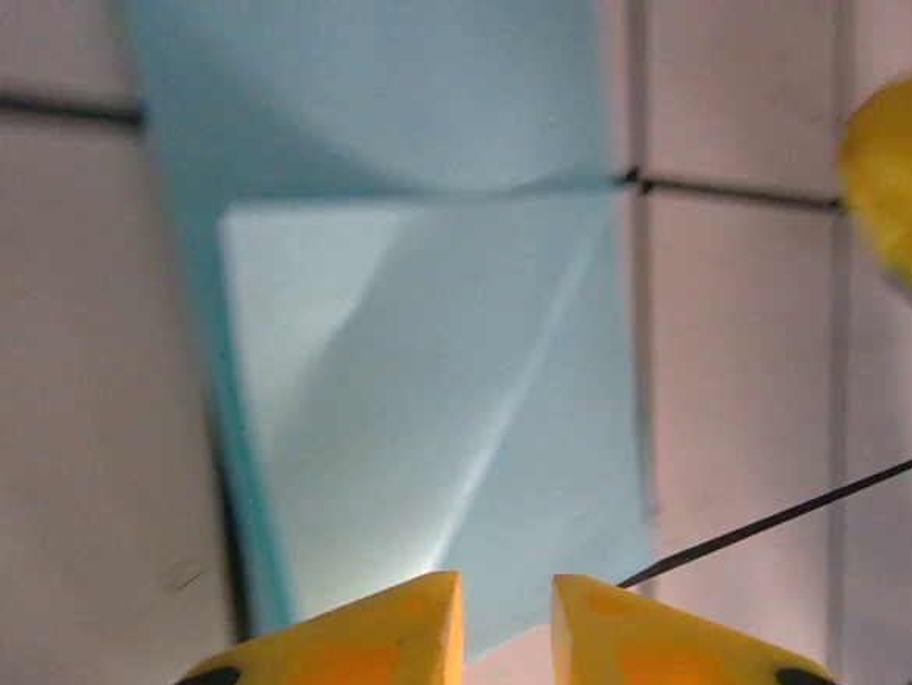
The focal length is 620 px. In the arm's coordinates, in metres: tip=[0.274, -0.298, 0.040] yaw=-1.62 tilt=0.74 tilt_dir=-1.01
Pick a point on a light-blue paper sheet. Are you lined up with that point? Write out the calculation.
Light-blue paper sheet: pixel (385, 167)
Going straight down, the gripper lands at: (402, 545)
Gap right in the image: about -0.004 m
Gap up in the image: about 0.072 m
Image right, in the arm's axes = (cos(yaw), sin(yaw)) = (cos(-1.62), sin(-1.62)) = (-0.049, -0.999)
Image up, in the arm's axes = (-sin(yaw), cos(yaw)) = (0.999, -0.049)
Move = gap right * image right + gap up * image up = -0.004 * (-0.049, -0.999) + 0.072 * (0.999, -0.049) = (0.072, 0.000) m
Goal = tip + move = (0.274, -0.298) + (0.072, 0.000) = (0.346, -0.298) m
Length of the move = sqrt(0.072^2 + 0.000^2) = 0.072 m
Lined up (within 0.02 m)? 0.072 >= 0.02, so no
